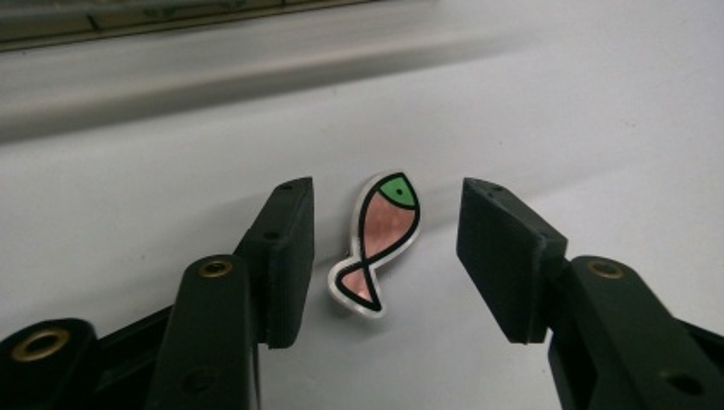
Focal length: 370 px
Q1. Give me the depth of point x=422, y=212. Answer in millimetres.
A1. Around 136 mm

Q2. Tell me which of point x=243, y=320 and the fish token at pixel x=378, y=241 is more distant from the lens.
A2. The fish token at pixel x=378, y=241

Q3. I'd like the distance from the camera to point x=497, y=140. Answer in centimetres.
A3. Around 15.5 cm

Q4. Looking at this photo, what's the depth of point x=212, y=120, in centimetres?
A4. Around 13.3 cm

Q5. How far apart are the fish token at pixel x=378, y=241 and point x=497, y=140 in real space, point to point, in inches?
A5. Around 2.9 in

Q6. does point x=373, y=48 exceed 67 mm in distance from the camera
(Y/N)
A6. Y

